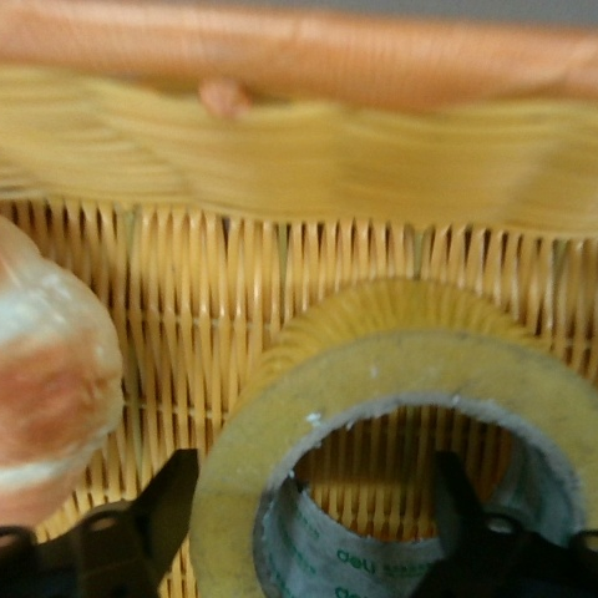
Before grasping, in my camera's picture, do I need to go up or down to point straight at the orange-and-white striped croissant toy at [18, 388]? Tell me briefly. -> Head up to aim at the orange-and-white striped croissant toy at [18, 388].
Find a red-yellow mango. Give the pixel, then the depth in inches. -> This photo doesn't show any red-yellow mango.
